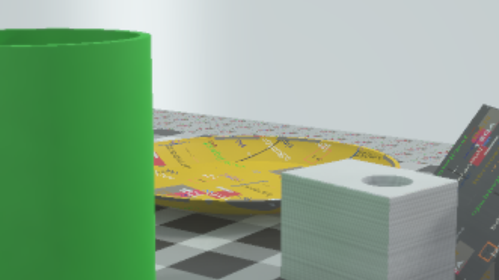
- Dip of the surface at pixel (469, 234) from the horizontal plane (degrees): 54 deg
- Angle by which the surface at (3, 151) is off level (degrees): 90 deg
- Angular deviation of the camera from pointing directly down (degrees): 79 deg
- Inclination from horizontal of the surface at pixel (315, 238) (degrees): 90 deg
